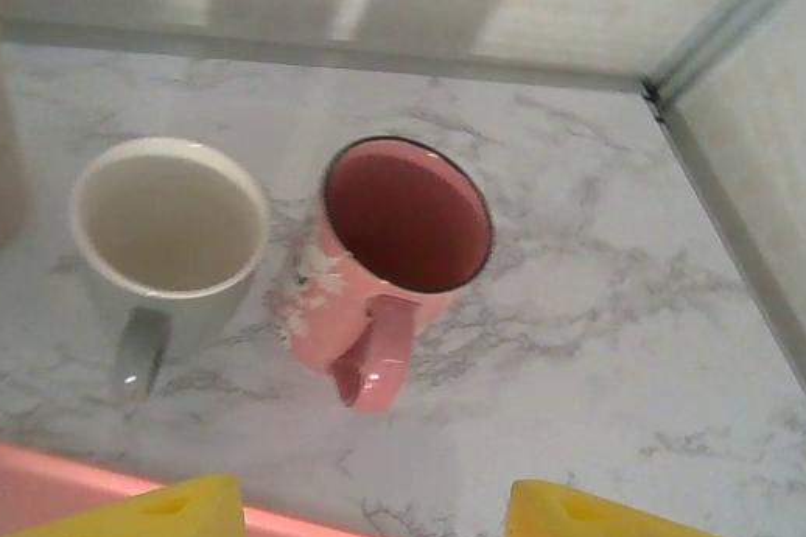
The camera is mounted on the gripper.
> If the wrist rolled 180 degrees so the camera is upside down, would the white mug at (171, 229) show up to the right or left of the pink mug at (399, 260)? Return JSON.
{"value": "right"}
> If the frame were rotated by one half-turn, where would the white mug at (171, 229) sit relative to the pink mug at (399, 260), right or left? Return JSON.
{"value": "right"}
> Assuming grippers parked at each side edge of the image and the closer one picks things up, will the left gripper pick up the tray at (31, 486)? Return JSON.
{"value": "yes"}
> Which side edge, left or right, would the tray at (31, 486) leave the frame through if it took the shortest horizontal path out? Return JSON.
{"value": "left"}
